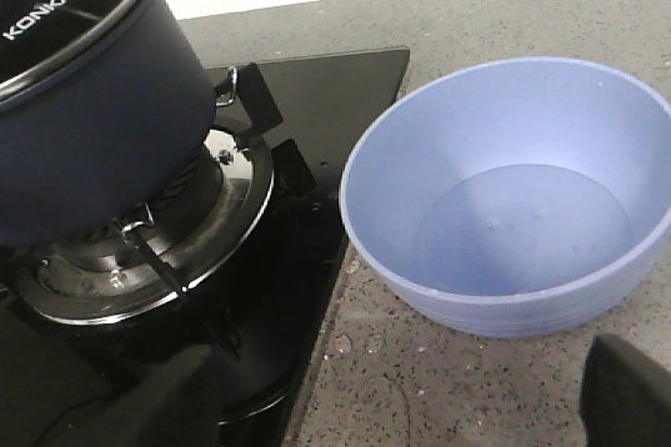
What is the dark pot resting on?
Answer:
The dark pot is resting on a gas stove burner.
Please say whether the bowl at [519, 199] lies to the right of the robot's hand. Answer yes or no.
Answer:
yes
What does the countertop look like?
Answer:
It is a greyish-brown, speckled countertop with a few drops of water on it.
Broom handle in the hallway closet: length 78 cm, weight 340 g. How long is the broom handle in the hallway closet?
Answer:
78 cm
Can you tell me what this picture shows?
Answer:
It shows a dark pot on a gas stove beside an empty light blue bowl on a speckled counter, with dark blurry gripper fingers at the bottom edge.
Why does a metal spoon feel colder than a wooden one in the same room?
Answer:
Metal conducts heat away from your hand faster than wood does.
